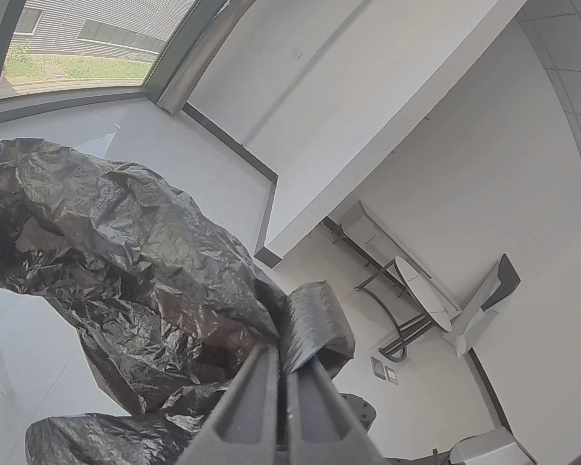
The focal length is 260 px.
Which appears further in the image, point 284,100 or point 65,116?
point 284,100

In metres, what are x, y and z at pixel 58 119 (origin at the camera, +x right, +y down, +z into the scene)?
(-1.152, -0.540, 0.922)

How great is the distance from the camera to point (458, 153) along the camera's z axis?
7.122ft

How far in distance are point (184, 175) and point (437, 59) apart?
1509 millimetres

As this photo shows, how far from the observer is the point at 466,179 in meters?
2.275

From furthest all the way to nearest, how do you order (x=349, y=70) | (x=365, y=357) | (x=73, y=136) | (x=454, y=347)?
1. (x=454, y=347)
2. (x=349, y=70)
3. (x=365, y=357)
4. (x=73, y=136)

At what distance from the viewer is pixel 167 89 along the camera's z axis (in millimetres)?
1765

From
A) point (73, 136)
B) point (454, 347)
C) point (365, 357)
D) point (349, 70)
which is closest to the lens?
point (73, 136)

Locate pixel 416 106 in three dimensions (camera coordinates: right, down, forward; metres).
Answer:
(0.575, -0.552, 1.025)

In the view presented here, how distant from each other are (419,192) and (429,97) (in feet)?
4.931

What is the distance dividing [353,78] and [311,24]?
0.597 meters

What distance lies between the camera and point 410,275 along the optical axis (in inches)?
73.25

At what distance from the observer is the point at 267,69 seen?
6.518ft

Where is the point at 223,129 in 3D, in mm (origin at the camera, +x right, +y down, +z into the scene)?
(-625, -960, 2256)

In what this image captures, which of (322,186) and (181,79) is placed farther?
(181,79)

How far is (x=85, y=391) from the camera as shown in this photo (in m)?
0.485

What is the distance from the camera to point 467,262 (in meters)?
2.708

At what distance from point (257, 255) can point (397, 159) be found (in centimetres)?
160.9

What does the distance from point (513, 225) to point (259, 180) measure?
2.927 metres

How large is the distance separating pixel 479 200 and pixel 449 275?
36.48 inches

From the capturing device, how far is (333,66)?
77.30 inches

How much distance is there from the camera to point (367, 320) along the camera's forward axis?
187.0 centimetres

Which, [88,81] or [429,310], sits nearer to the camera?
[88,81]
